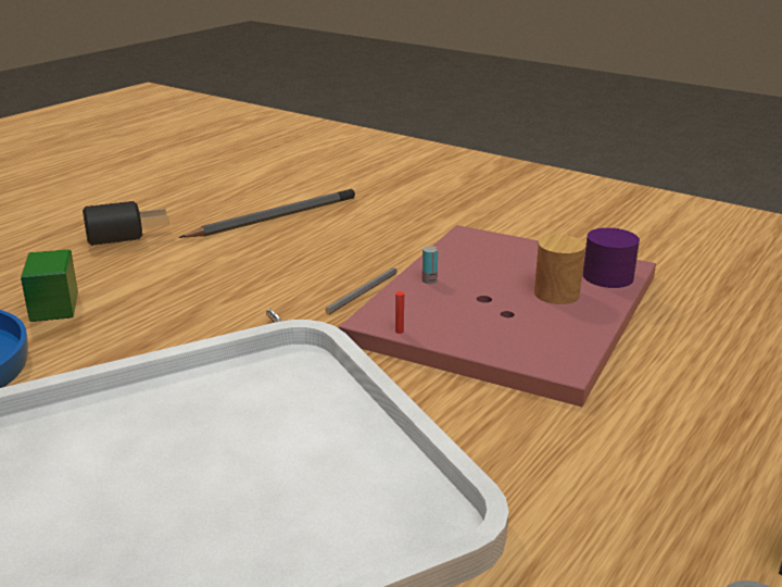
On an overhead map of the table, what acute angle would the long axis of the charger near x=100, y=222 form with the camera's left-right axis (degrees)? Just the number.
20
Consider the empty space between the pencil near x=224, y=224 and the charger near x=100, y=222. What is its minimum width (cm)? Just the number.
1.4
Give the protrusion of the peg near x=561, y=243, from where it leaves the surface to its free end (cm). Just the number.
3.1
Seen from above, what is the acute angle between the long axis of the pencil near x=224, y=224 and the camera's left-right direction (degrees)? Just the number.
37
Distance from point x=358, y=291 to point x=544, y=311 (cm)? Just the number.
10.7
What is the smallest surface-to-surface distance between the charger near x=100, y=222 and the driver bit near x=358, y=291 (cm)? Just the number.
15.1
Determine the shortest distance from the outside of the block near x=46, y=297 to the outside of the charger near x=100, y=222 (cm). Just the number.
6.2
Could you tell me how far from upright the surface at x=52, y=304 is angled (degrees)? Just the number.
0
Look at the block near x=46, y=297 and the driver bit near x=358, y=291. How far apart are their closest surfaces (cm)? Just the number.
13.7
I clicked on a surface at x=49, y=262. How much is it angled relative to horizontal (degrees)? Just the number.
0
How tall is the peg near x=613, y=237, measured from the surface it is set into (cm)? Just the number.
2.5
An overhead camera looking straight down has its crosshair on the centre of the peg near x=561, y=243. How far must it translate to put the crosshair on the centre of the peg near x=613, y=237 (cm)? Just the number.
4.0
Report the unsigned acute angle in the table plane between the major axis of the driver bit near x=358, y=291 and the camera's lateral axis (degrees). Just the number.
55
